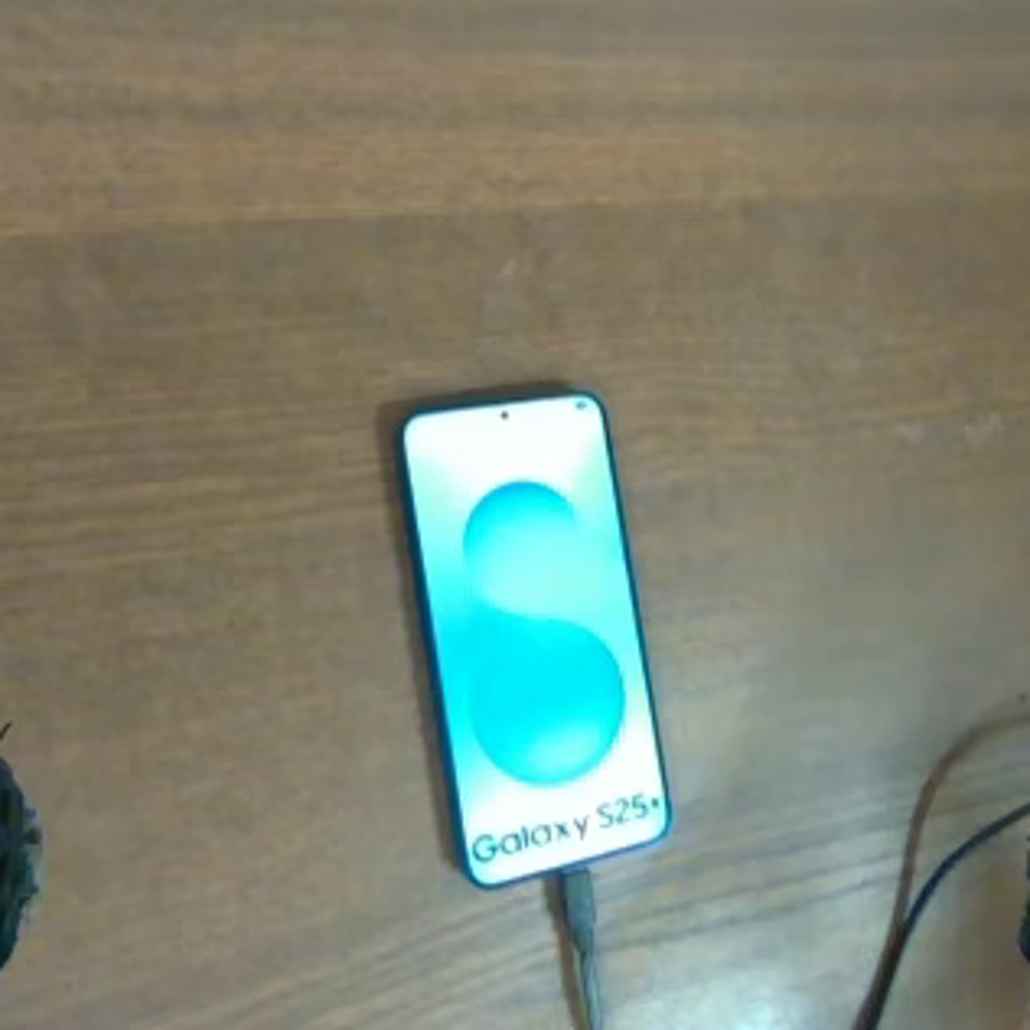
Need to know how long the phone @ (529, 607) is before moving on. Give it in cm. I make the phone @ (529, 607) about 15.7 centimeters.
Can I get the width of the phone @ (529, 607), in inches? I'd say 2.8 inches.
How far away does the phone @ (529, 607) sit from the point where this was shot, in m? It's roughly 0.360 meters from the lens.
